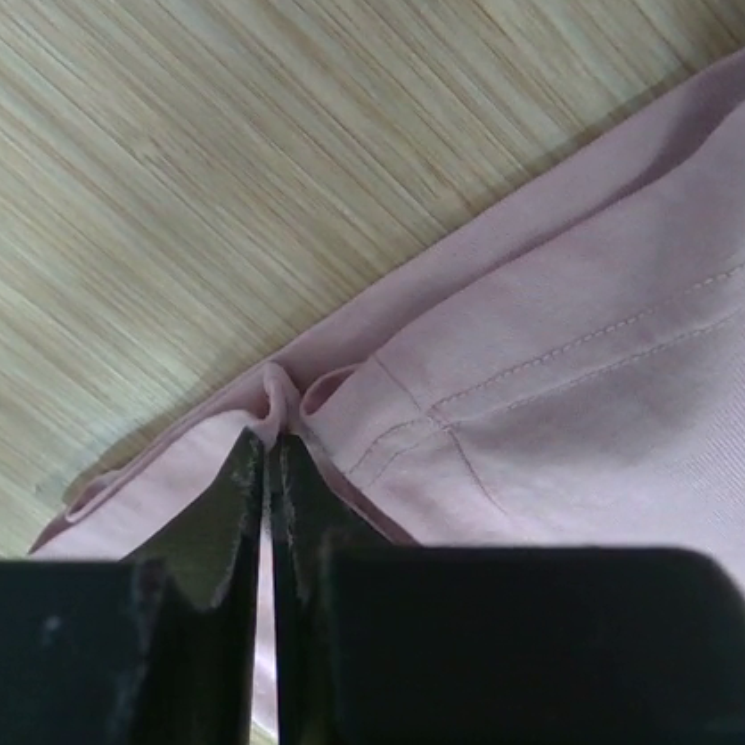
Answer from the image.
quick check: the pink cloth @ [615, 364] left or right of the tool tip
Right
